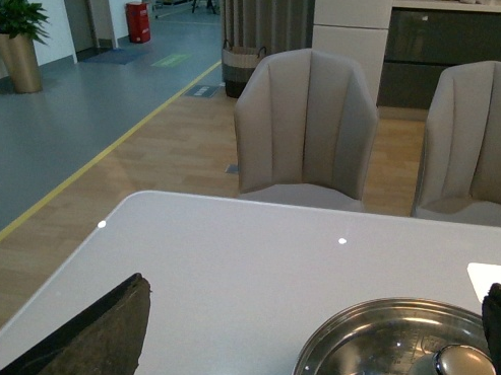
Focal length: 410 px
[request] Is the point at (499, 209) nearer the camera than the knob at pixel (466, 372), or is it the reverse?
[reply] The nearer one is the knob at pixel (466, 372).
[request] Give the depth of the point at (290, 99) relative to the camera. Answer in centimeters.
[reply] The camera is 140.2 centimetres from the point at (290, 99).
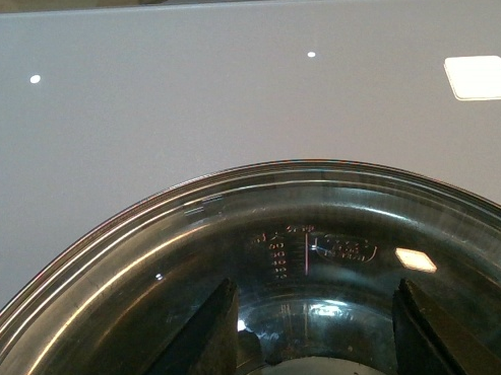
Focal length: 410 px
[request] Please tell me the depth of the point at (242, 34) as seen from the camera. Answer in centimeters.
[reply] About 49.2 centimetres.
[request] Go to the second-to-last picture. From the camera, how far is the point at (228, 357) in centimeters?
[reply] Roughly 50.5 centimetres from the viewpoint.
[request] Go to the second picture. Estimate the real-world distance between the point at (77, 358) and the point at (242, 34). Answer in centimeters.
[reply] Roughly 42.4 centimetres.
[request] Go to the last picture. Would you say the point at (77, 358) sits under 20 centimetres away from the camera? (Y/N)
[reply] Y
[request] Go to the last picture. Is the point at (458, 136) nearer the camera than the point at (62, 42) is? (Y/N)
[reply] Y
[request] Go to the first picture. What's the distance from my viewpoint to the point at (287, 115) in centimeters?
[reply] 142.3 centimetres, roughly.
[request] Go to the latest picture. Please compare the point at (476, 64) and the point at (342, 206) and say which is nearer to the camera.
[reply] The nearer one is the point at (342, 206).
